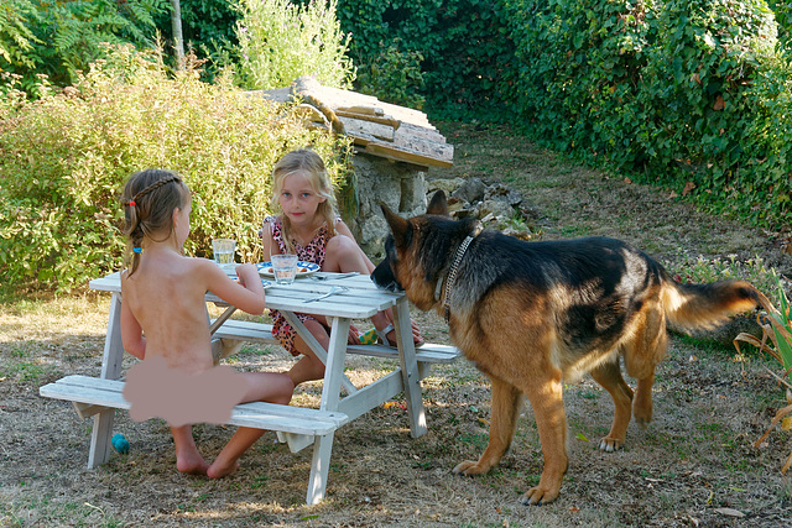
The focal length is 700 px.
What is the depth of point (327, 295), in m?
3.519
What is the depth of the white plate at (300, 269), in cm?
387.1
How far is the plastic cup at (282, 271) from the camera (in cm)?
360.5
